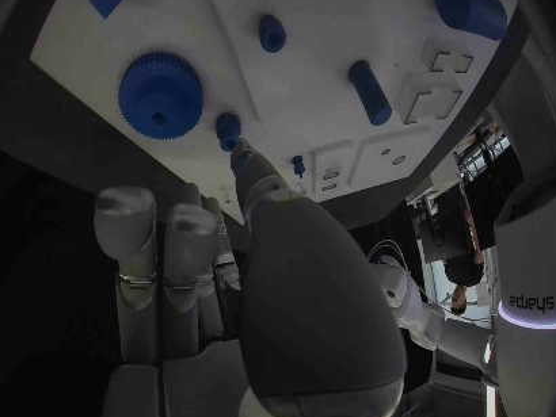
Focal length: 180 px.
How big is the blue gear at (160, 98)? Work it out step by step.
Actual span ≈ 5.3 cm
Endpoints: (160, 50), (160, 140)
Apparent span = 140 - 50 = 90 px
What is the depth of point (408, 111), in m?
0.125
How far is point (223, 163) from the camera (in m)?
0.201
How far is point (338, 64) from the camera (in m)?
0.097
